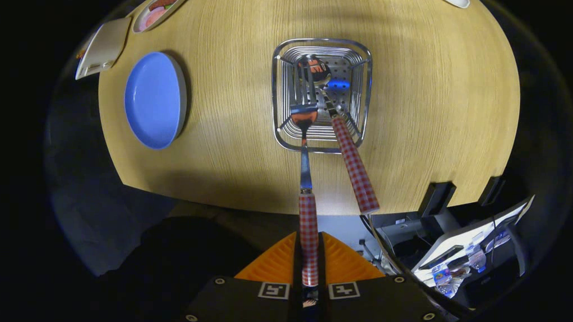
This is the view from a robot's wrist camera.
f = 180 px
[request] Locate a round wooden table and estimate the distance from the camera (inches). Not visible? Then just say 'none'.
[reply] (440, 97), 6.6 inches
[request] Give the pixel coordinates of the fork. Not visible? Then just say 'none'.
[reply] (309, 220)
